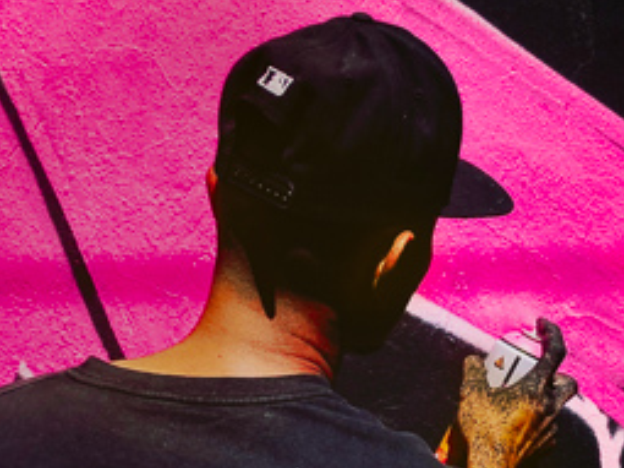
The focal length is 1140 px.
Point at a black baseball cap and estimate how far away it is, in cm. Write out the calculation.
Pixel: (351, 128)
Edges: (221, 91), (510, 197)
Size in the image = sqrt((510 - 221)**2 + (197 - 91)**2) = 308 px
True size ~ 25.5 cm
Distance = focal length * true size / size in the image = 1140 * 25.5 / 308 = 94.4 cm
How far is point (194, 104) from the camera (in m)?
1.28
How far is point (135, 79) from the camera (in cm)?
128.5
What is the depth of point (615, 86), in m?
1.29
